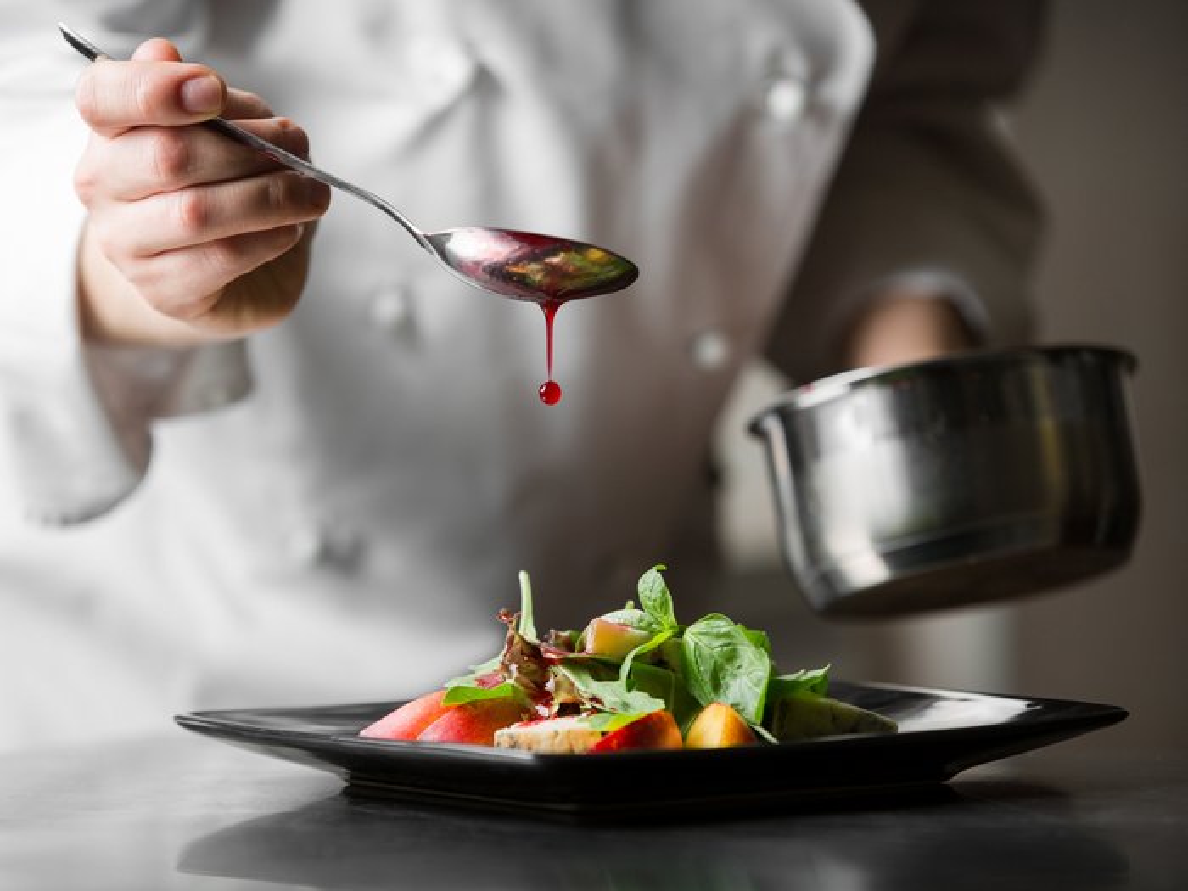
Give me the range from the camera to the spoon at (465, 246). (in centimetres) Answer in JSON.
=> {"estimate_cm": 74.3}
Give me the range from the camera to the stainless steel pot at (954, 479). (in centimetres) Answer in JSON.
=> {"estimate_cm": 85.9}
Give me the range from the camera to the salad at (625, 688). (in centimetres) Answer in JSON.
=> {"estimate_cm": 63.4}
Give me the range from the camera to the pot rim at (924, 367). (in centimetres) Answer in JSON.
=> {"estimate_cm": 84.8}
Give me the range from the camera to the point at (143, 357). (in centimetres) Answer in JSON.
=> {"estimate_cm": 97.6}
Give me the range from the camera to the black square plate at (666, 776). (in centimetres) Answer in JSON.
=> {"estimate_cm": 58.8}
